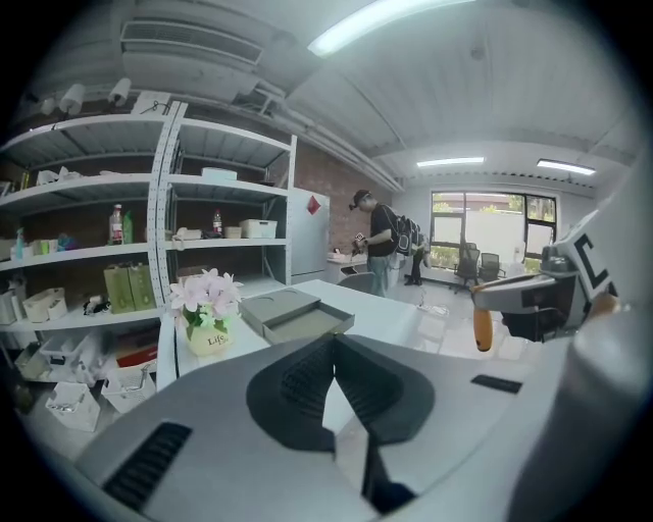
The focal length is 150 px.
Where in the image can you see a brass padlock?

not found

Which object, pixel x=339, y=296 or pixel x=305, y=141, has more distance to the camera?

pixel x=305, y=141

